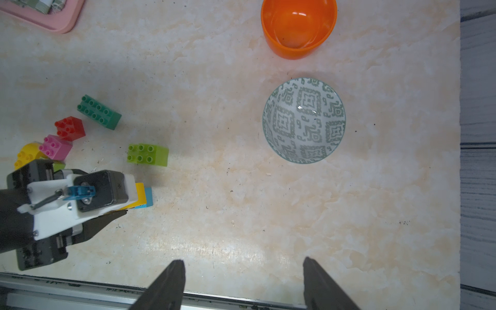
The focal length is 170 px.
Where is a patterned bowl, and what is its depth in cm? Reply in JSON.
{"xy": [303, 120], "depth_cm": 28.1}
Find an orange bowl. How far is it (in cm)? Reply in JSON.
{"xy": [297, 24], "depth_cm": 28.5}
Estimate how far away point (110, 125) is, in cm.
30.8
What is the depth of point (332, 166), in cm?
29.0
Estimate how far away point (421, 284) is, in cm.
27.4
